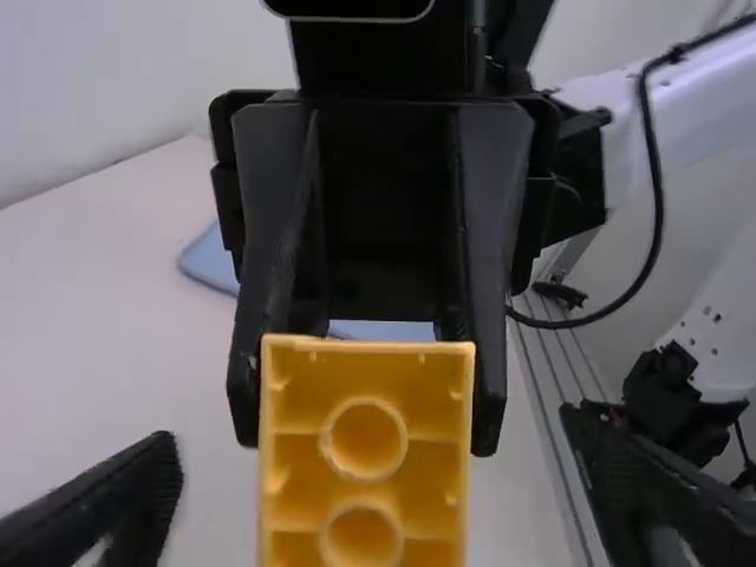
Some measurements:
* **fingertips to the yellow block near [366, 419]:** 3.5 cm
